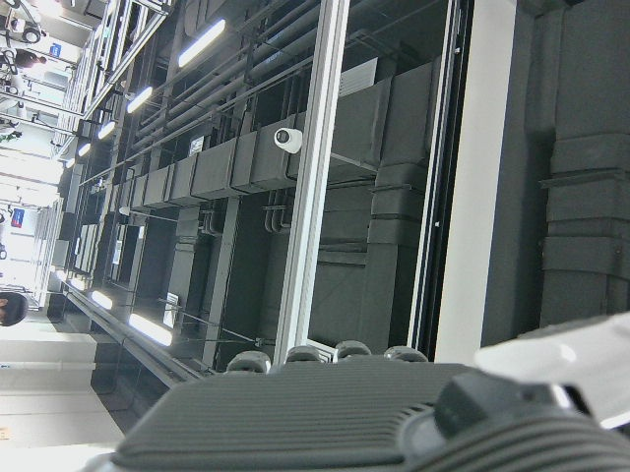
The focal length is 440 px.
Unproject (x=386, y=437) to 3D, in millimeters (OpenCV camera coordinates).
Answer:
(14, 40, 90)

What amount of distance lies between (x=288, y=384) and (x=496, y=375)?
1.92 inches

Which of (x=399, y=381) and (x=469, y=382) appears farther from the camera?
(x=399, y=381)

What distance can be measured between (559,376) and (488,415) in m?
0.02

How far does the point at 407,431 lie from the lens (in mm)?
89

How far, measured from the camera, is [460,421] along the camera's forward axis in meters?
0.08

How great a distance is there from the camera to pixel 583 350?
0.09 meters

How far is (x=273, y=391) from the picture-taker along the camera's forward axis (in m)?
0.11

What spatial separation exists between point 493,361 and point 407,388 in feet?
0.09

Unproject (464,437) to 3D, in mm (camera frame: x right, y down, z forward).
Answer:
(26, 34, 77)

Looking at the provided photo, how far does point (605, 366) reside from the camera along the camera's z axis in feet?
0.27

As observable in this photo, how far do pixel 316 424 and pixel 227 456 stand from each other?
0.76 inches

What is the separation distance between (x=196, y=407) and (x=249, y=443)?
0.02m

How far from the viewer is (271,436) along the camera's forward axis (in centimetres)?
9.1

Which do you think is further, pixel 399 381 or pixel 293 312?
pixel 293 312

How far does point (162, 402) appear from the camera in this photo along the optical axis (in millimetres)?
104

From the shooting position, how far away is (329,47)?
3.688ft

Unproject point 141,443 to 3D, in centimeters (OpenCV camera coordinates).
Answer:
(-3.5, 4.1, 9.0)

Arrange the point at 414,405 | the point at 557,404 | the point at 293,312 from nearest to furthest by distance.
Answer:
1. the point at 557,404
2. the point at 414,405
3. the point at 293,312

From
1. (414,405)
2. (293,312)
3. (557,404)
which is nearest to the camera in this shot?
(557,404)

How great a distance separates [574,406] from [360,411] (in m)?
0.04

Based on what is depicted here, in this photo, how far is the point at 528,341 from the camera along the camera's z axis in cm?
9.0

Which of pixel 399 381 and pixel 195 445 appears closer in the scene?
pixel 195 445
